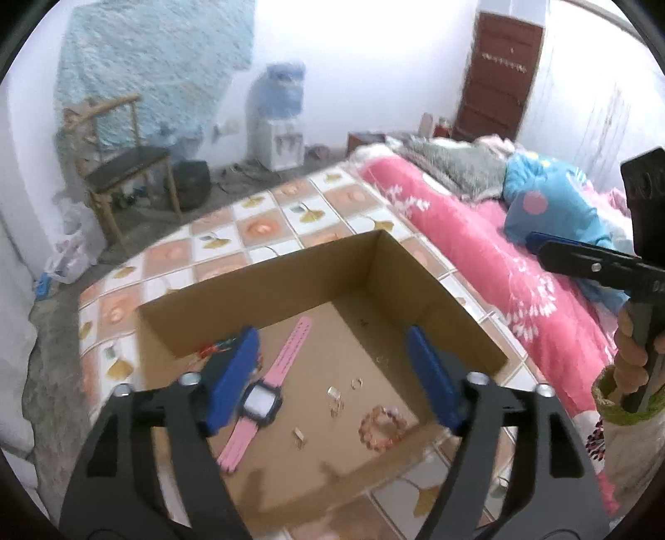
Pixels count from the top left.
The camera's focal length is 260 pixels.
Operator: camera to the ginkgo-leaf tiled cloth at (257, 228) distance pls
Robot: The camera is 18.6 inches from the ginkgo-leaf tiled cloth at (257, 228).
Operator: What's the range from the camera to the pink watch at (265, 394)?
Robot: Approximately 9.6 inches.
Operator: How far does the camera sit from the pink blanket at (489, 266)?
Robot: Around 16.8 inches.
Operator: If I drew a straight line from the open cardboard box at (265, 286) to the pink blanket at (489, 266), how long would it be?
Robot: Estimated: 16.0 inches.
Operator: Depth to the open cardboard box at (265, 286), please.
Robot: About 10.8 inches from the camera.
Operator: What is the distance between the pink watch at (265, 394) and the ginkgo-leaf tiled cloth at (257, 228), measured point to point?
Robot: About 12.6 inches.
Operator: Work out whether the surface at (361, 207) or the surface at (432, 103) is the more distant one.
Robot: That's the surface at (432, 103).
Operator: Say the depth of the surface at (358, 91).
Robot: Estimated at 67.9 inches.
